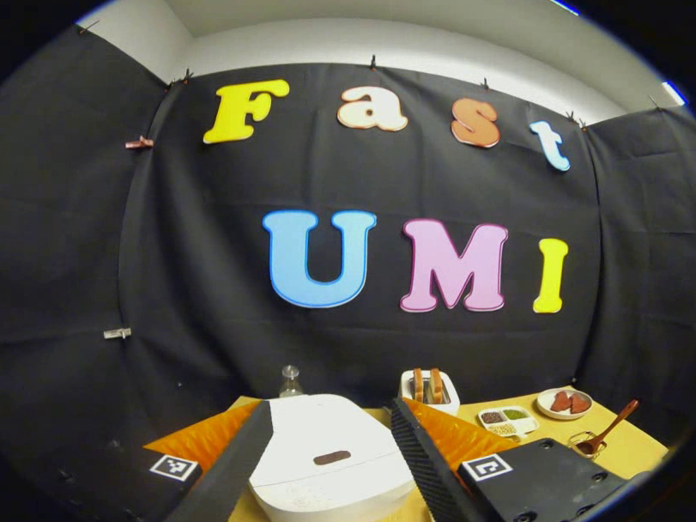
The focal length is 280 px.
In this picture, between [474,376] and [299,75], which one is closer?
[474,376]

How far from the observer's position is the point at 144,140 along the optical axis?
0.725 metres

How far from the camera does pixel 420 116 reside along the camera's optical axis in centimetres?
81.1

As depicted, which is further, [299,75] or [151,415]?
[299,75]

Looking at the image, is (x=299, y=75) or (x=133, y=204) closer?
(x=133, y=204)

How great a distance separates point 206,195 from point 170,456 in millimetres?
866

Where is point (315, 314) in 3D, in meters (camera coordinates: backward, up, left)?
(-0.760, -0.172, 0.092)

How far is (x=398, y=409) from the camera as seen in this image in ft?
0.425

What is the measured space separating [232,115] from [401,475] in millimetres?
1155

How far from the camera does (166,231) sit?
0.745 meters

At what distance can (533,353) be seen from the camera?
72.8cm

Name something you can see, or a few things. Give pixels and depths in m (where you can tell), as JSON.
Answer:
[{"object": "white rice cooker", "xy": [327, 479]}, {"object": "small bottle", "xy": [290, 381], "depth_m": 0.607}]

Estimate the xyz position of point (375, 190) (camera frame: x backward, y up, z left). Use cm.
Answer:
(-80.3, 24.3, -8.4)

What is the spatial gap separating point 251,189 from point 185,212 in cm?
23.1

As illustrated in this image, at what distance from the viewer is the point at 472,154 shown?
0.799 meters

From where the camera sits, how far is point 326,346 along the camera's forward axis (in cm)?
75.6

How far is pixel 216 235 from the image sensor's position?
762 mm

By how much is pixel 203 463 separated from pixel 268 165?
2.818ft
